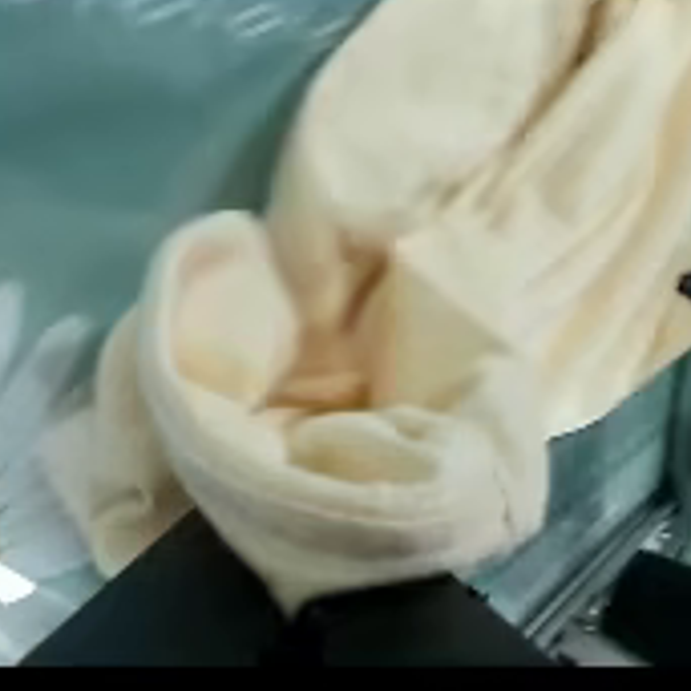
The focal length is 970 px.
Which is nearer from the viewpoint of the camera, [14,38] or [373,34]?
[14,38]

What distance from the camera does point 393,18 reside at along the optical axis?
297 mm

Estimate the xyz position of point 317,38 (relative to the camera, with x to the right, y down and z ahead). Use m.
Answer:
(-0.008, -0.088, 0.276)

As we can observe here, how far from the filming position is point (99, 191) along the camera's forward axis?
220 mm

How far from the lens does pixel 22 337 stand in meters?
0.210

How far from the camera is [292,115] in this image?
0.274 meters

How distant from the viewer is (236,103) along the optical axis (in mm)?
253

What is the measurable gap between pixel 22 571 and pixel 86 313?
0.204ft

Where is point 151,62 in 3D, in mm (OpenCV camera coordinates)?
(-45, -66, 226)

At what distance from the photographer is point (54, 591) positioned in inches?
9.15

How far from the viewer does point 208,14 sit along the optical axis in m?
0.238

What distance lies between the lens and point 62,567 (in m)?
0.233

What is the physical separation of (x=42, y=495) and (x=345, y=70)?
5.86 inches

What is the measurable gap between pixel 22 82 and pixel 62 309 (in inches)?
2.00

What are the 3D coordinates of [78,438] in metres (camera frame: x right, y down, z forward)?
(-0.063, 0.022, 0.229)

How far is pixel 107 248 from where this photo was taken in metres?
0.226

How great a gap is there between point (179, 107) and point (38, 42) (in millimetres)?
45

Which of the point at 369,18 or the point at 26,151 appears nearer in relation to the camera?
the point at 26,151

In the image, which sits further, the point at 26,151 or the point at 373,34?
the point at 373,34
